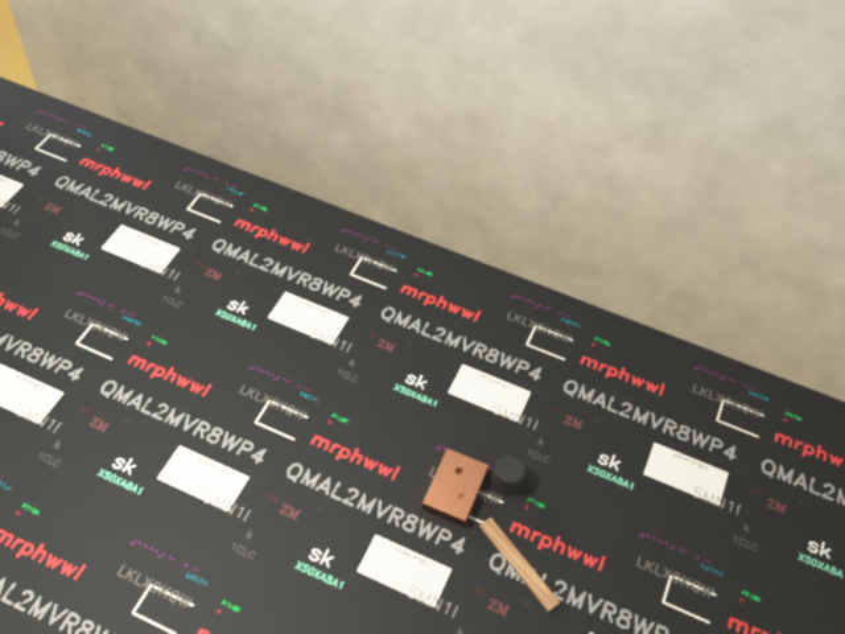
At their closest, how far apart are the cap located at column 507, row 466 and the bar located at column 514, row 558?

2.7 cm

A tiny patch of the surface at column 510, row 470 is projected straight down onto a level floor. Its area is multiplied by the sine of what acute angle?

90 degrees

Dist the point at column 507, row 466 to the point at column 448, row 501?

6.3 cm

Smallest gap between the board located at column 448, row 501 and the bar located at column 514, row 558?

1.2 cm

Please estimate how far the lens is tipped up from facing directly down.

36 degrees

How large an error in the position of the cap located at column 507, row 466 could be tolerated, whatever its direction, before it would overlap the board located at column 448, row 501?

0.5 cm

